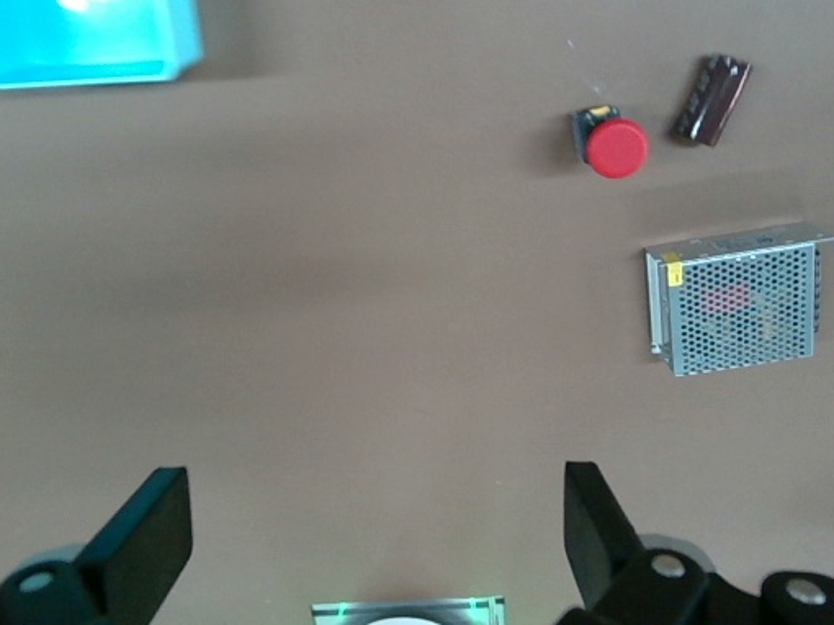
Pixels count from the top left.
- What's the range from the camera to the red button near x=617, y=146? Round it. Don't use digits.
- Forty centimetres.
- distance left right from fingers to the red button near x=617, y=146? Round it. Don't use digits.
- Right by fourteen centimetres.
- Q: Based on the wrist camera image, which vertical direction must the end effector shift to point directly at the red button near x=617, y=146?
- Up.
